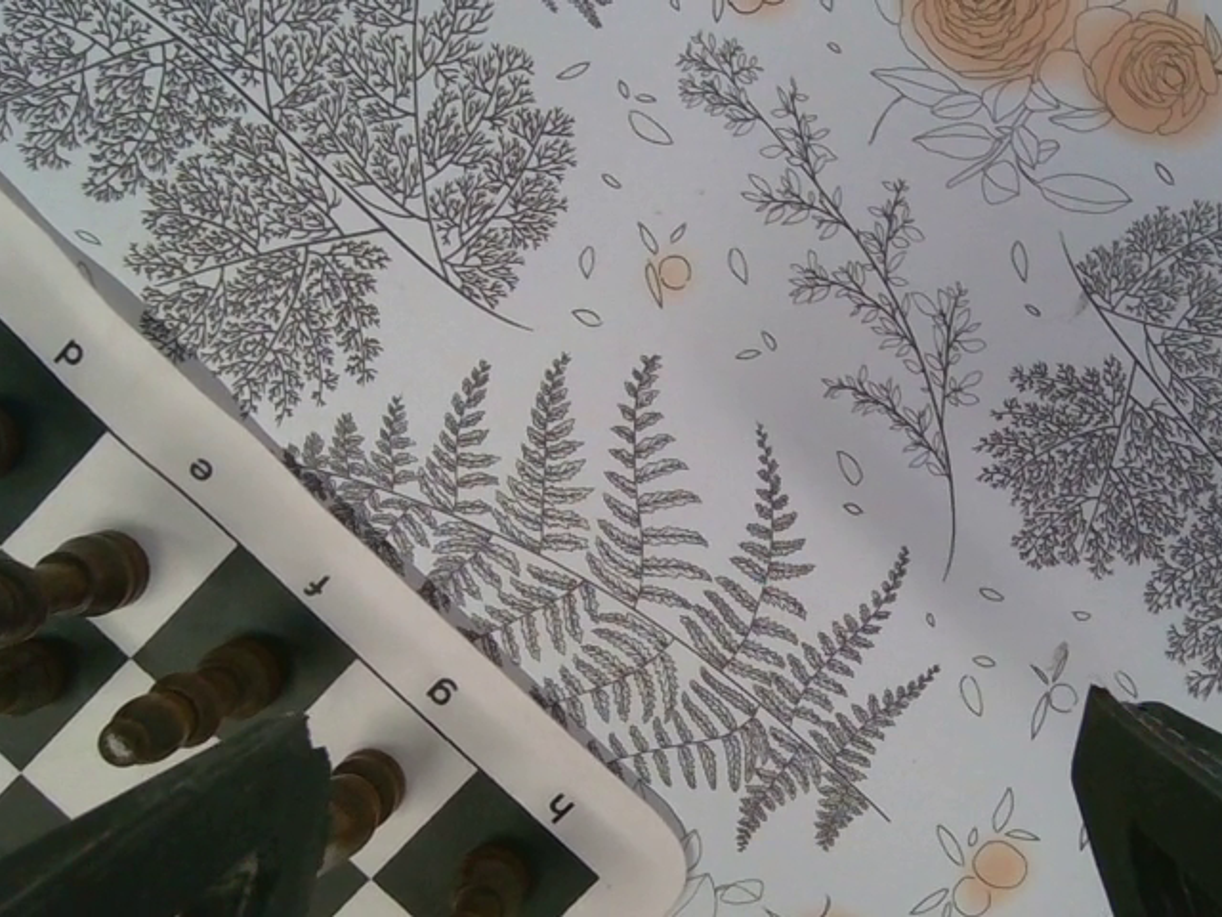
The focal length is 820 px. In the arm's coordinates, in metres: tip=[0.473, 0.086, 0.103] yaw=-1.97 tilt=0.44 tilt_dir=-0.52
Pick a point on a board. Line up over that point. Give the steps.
Board: pixel (144, 467)
Spot straight below the gripper: (703, 611)
Gap right in the image ≈ -0.125 m
Gap up in the image ≈ 0.034 m
Image right, in the arm's axes = (cos(yaw), sin(yaw)) = (cos(-1.97), sin(-1.97)) = (-0.389, -0.921)
Image up, in the arm's axes = (-sin(yaw), cos(yaw)) = (0.921, -0.389)
Move = gap right × image right + gap up × image up = -0.125 × (-0.389, -0.921) + 0.034 × (0.921, -0.389) = (0.080, 0.102) m
New position = tip + move = (0.473, 0.086) + (0.080, 0.102) = (0.553, 0.188) m
Distance to move = √(0.080² + 0.102²) = 0.130 m
Lined up to begin with (within 0.02 m)? 0.130 ≥ 0.02, so no
